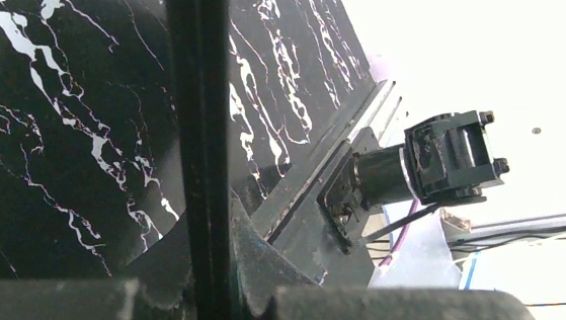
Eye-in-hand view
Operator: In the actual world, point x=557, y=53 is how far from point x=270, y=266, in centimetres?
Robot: 70.0 cm
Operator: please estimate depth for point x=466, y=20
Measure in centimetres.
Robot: 67.5 cm
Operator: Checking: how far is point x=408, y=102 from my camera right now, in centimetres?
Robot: 76.5 cm
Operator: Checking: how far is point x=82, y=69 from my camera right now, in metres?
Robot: 0.239 m
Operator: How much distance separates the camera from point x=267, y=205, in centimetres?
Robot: 36.8 cm
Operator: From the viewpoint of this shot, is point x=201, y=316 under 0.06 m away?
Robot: nope
